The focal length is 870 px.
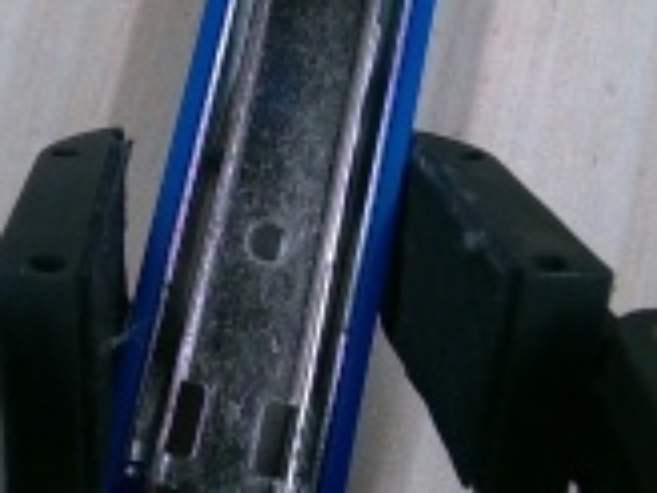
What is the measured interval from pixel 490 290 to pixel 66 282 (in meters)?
0.036

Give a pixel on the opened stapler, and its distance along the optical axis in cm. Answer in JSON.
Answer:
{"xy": [294, 182], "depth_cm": 9.1}

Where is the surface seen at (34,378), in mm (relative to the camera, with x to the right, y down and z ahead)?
(-26, 12, 74)

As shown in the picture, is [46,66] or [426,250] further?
[46,66]

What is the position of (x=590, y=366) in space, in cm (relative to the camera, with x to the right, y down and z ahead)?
(2.2, 1.0, 7.9)

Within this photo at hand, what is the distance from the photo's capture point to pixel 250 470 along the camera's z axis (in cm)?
8.6

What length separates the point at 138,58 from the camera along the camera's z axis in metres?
0.128

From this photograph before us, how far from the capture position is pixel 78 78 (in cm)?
12.6

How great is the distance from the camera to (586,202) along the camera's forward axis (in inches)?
5.31

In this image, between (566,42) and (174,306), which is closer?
(174,306)

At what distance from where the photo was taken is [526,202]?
0.087 metres

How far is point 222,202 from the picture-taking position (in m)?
0.090

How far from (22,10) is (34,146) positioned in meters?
0.021

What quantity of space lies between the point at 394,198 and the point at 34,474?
0.045 metres

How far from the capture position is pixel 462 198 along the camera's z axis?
0.282 feet

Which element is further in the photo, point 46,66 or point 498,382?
point 46,66

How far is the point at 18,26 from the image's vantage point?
0.125 metres
